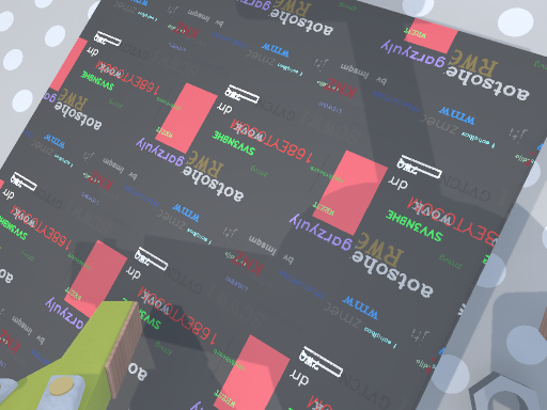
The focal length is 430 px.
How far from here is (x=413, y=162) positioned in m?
0.122

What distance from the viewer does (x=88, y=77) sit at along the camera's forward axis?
0.517 ft

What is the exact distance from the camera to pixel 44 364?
0.136 m

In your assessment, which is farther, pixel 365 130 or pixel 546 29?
pixel 546 29

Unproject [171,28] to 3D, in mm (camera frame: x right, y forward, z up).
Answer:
(-36, 153, 62)

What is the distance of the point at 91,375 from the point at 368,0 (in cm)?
15.6

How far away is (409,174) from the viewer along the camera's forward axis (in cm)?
12.1

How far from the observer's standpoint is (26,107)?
198 millimetres

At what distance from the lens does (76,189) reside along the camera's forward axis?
0.148 m

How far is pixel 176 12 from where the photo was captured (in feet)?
0.505

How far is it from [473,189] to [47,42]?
0.642 ft

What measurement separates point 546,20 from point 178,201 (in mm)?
138

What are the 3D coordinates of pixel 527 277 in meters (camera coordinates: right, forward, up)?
(0.078, 0.133, -0.022)

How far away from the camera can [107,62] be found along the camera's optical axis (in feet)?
0.514

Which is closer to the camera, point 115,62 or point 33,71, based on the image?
point 115,62

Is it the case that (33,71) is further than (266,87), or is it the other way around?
(33,71)

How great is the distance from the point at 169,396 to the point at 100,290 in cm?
3.9
